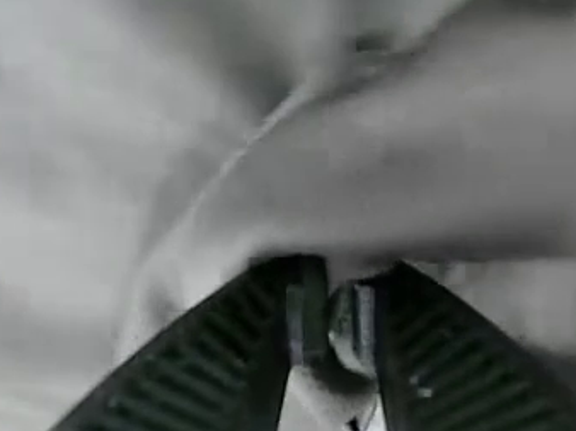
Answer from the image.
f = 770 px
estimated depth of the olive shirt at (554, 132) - 5 in
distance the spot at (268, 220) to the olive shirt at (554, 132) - 2 in
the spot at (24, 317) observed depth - 6 in
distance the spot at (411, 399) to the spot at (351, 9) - 3 in
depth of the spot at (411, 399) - 4 in
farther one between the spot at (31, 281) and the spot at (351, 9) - the spot at (31, 281)
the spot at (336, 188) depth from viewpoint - 6 in
